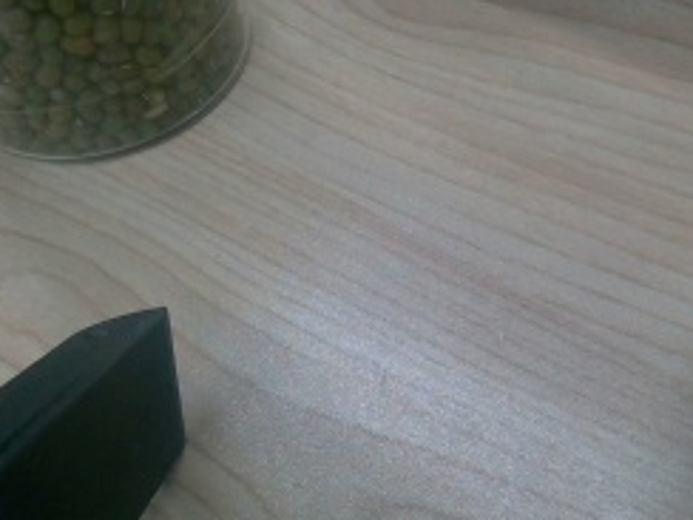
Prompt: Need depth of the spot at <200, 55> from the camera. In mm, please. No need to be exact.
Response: 115 millimeters

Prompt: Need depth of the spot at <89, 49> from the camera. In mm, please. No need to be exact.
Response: 102 millimeters

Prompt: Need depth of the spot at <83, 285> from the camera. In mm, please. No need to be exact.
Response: 107 millimeters

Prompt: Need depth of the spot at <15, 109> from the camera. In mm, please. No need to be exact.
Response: 108 millimeters

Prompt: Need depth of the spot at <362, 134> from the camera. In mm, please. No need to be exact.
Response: 117 millimeters

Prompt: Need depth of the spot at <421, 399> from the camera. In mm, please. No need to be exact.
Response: 90 millimeters

